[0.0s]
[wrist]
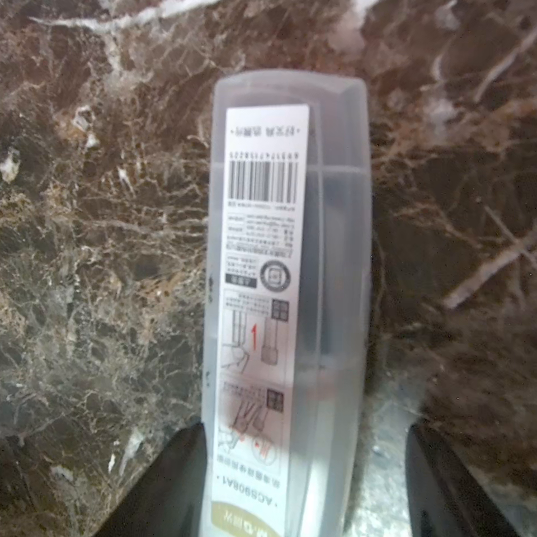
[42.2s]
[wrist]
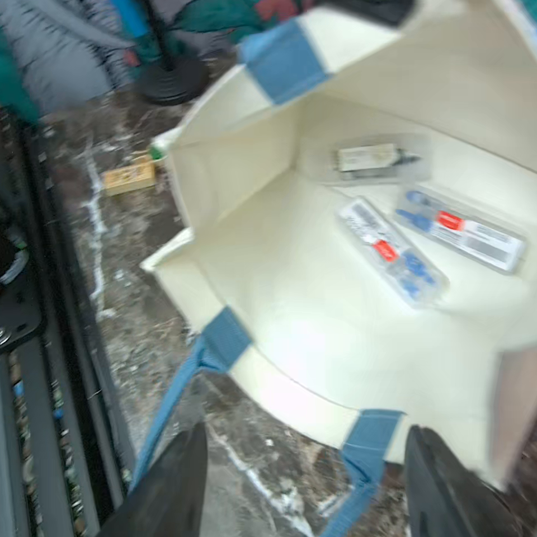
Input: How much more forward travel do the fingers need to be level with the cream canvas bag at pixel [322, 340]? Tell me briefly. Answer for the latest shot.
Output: 19.6 centimetres from the fingertips.
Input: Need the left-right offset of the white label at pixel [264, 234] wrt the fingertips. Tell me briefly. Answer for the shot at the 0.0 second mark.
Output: Something like 1.0 centimetres to the left.
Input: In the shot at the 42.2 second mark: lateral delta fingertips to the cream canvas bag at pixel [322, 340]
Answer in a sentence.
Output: It comes to 1.6 centimetres to the right.
